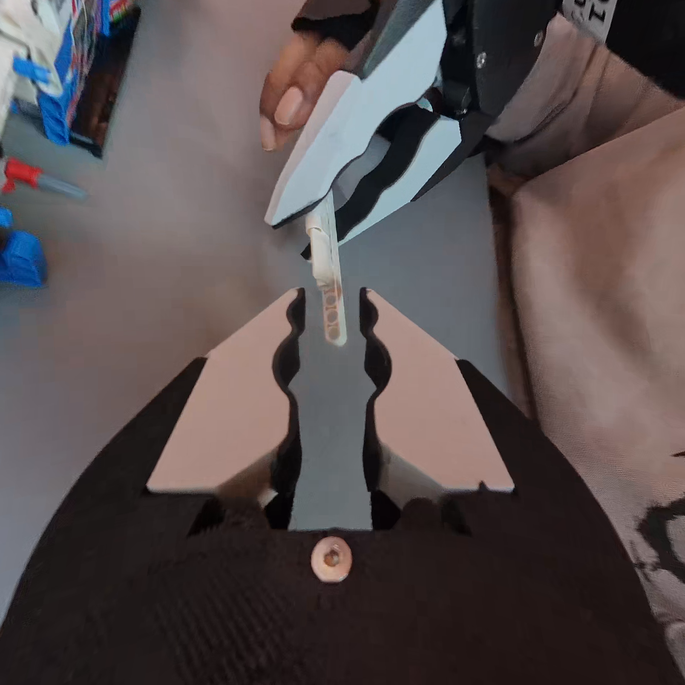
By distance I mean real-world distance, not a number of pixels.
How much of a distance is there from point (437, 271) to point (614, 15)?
150mm

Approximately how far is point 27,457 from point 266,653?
0.112 m

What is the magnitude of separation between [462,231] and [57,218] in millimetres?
272

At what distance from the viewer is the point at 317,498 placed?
0.514 ft

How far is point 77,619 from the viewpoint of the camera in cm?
4.5

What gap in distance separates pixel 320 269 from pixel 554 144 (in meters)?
0.304

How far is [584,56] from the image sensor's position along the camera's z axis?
26.4 centimetres

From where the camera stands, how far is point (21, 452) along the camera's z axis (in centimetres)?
10.8

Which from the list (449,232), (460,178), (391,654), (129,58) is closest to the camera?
(391,654)

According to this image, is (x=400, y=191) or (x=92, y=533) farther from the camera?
(x=400, y=191)

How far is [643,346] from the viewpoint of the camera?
0.200m

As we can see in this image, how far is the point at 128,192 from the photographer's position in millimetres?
147

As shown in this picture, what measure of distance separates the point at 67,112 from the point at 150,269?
0.215 feet

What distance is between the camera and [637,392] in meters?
0.199

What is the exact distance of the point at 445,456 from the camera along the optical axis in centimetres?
7.1

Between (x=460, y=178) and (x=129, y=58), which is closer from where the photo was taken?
(x=129, y=58)

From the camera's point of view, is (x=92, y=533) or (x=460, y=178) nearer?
(x=92, y=533)

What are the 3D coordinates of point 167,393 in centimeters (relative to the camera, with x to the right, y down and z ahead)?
(-4.2, 1.2, 8.3)

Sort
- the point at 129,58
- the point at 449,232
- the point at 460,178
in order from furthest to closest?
the point at 460,178 > the point at 449,232 > the point at 129,58

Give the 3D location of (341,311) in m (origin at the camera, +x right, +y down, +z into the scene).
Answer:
(0.000, -0.014, 0.147)

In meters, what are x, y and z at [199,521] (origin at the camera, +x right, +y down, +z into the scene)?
(-0.024, 0.030, 0.060)

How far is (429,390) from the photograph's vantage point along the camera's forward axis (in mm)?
86

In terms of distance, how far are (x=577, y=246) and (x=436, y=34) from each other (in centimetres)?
17.7
